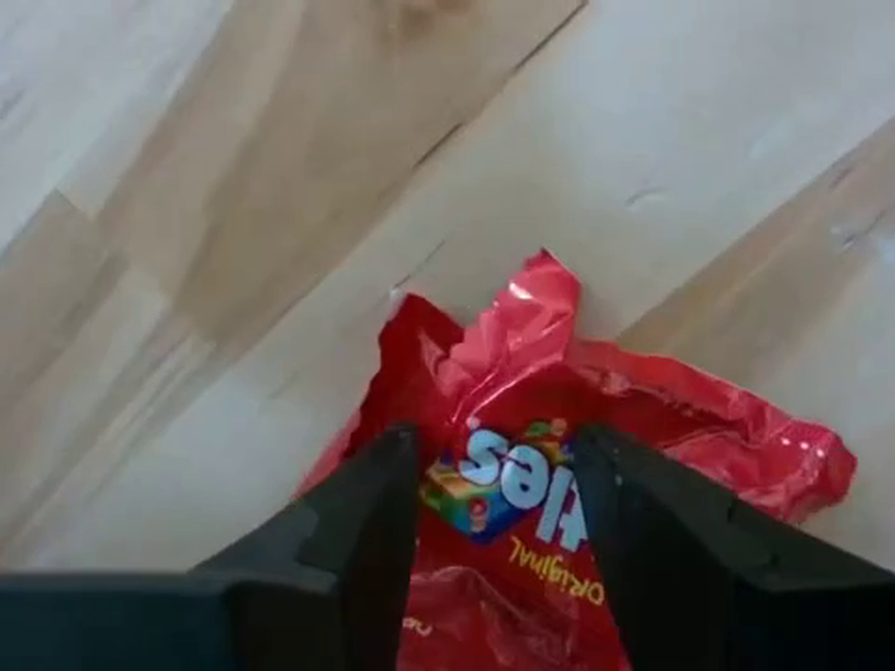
1. Estimate the distance from the fingertips to the shiny red candy packet. (Unit: meters) Roughly is fine.
roughly 0.02 meters
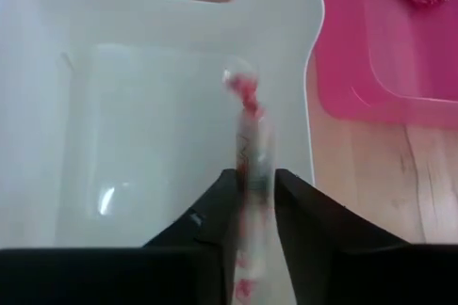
2. Estimate the distance from the fingertips to the white bin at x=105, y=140. (Unit: meters) Roughly is fine.
roughly 0.12 meters
